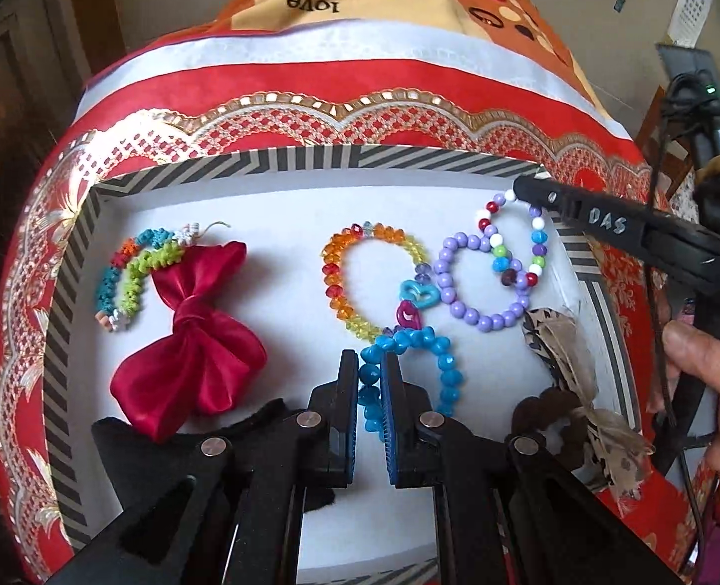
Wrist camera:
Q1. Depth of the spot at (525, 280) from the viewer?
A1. Roughly 7.0 in.

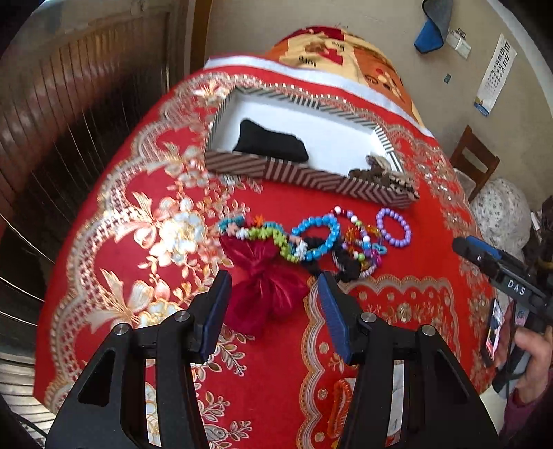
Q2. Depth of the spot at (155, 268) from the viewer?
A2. Roughly 7.3 in.

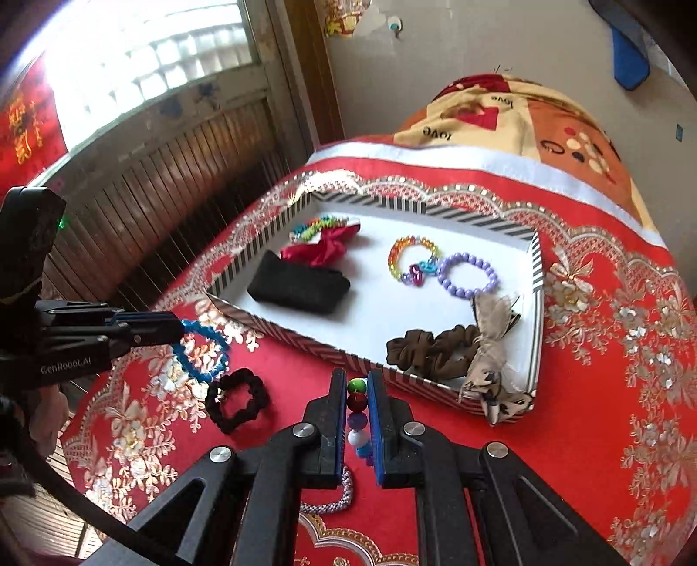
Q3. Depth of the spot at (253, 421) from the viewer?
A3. Roughly 8.2 in.

